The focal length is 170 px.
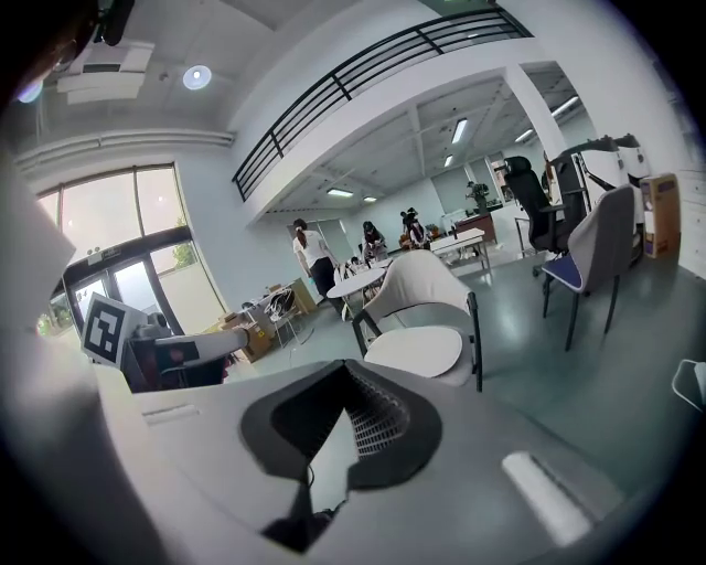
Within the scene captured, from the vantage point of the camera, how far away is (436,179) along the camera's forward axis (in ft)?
16.41

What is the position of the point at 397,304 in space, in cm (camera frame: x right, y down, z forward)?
(24.0, 13.0, 84.4)

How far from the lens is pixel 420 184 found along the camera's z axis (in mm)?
5146

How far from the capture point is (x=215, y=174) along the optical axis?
110.44 inches

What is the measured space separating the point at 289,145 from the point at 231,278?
2772 millimetres

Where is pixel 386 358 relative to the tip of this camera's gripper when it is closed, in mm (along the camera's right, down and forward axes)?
(162, 296, 581)

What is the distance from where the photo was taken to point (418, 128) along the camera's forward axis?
7.513 feet

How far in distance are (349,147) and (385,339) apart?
315.6 cm

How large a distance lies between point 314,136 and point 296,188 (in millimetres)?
1464

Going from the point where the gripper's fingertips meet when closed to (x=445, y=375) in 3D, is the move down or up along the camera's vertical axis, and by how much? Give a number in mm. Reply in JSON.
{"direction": "down", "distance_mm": 266}

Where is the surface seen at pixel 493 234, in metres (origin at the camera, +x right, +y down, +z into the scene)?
(3.149, -0.988, 2.979)

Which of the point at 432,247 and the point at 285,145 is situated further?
the point at 285,145

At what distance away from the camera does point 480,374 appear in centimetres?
44.1

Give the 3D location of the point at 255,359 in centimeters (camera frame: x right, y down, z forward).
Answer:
(-148.8, 124.2, 223.3)

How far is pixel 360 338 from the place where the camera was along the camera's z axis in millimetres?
714

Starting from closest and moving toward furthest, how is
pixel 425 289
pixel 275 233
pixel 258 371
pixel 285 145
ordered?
pixel 425 289
pixel 258 371
pixel 285 145
pixel 275 233

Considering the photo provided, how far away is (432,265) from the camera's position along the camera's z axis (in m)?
0.72

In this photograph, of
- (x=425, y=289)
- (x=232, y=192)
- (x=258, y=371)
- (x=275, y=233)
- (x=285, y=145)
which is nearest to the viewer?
(x=425, y=289)

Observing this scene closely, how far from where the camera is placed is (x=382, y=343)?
2.586 feet

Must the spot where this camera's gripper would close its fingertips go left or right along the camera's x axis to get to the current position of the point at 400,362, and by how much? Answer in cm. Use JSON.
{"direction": "right", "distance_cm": 20.8}

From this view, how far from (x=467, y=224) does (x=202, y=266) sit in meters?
5.50

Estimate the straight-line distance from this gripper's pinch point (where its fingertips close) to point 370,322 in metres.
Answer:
0.72

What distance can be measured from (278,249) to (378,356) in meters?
4.06

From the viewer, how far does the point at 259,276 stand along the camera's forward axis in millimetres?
3477

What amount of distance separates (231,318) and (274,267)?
5.538ft

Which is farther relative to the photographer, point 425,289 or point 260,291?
point 260,291

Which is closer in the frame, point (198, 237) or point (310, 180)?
point (198, 237)
